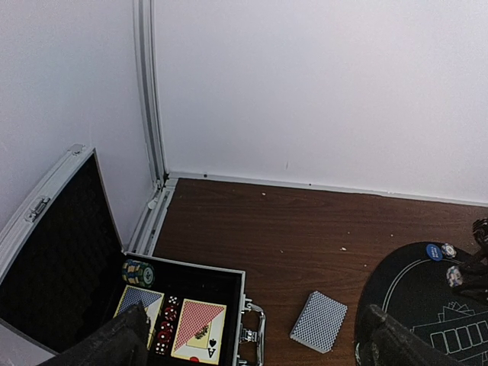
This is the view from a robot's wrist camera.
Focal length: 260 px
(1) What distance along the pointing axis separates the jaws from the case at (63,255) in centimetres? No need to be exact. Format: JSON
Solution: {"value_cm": 12}
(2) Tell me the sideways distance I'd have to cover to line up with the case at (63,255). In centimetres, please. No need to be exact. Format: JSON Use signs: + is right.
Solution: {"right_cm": -21}
